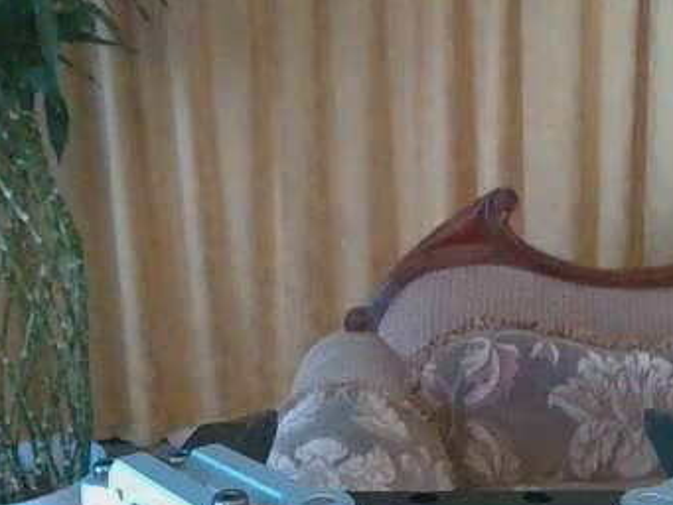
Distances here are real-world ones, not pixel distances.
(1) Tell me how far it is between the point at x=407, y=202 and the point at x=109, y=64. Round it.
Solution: 0.9 m
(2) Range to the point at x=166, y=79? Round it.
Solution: 2.2 m
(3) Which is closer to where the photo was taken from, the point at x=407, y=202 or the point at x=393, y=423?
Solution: The point at x=393, y=423
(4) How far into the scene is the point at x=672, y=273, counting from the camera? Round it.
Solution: 1.6 m
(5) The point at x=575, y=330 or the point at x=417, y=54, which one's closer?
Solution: The point at x=575, y=330
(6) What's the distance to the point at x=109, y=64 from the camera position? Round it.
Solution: 2.2 m
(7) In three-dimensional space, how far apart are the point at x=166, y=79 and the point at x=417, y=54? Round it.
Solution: 0.7 m
